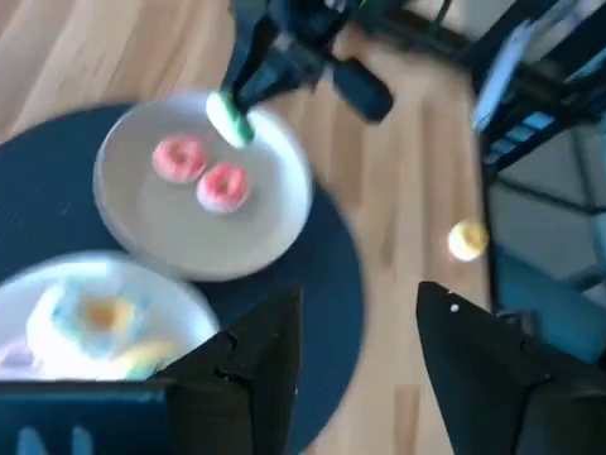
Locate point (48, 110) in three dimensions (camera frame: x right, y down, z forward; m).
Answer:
(-0.243, -0.112, 0.408)

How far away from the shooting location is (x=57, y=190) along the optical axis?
0.382 m

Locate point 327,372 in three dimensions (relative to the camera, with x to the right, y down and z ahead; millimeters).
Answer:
(25, 143, 401)

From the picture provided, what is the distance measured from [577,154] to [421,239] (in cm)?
175.3

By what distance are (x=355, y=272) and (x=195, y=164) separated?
20.2cm

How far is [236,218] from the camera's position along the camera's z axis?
42.3cm

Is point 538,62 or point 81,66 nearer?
point 81,66

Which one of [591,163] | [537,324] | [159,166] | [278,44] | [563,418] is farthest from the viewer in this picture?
[591,163]

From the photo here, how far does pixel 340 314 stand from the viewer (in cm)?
42.8

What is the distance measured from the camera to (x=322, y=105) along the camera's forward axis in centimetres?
52.8

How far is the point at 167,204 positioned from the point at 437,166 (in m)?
0.359

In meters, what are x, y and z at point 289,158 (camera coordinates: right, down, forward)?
(-0.014, -0.075, 0.450)

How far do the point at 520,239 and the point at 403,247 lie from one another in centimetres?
114.0

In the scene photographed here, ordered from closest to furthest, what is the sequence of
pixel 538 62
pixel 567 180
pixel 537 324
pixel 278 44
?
1. pixel 278 44
2. pixel 537 324
3. pixel 538 62
4. pixel 567 180

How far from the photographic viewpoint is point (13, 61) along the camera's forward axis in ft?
1.360

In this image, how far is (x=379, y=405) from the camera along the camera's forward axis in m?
0.406

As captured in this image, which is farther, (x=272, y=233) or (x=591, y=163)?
(x=591, y=163)

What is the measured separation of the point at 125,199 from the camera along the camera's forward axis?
15.13 inches

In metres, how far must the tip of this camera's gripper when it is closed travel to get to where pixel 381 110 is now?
0.218

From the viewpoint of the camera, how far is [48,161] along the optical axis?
0.389 meters

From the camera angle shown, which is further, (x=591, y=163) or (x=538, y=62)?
(x=591, y=163)

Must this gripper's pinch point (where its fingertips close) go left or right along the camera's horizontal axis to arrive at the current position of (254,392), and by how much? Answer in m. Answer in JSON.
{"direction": "left", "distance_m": 0.025}

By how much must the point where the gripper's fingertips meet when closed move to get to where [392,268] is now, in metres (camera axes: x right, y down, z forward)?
(0.086, 0.028, 0.362)

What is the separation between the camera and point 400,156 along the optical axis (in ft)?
1.781

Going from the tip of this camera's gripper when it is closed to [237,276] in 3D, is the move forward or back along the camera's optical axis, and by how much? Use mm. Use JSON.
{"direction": "forward", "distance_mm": 265}

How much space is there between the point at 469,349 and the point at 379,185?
0.447 m

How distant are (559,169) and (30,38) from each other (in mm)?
1857
